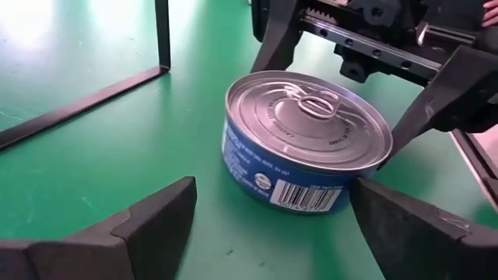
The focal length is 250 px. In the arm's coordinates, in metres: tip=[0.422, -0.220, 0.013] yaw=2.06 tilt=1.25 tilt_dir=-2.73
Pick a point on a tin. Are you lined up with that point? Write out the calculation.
Tin: pixel (306, 140)
Where the gripper would land if lowered straight down: (274, 186)
Gap right in the image ≈ 0.008 m
Gap up in the image ≈ 0.011 m
Image right, in the arm's axes = (cos(yaw), sin(yaw)) = (cos(2.06), sin(2.06)) = (-0.470, 0.883)
Image up, in the arm's axes = (-sin(yaw), cos(yaw)) = (-0.883, -0.470)
Move = gap right * image right + gap up * image up = 0.008 * (-0.470, 0.883) + 0.011 * (-0.883, -0.470) = (-0.013, 0.002) m
New position = tip + move = (0.422, -0.220) + (-0.013, 0.002) = (0.409, -0.218) m
Length of the move = sqrt((-0.013)^2 + 0.002^2) = 0.013 m
Lined up (within 0.02 m)? 0.013 < 0.02, so yes
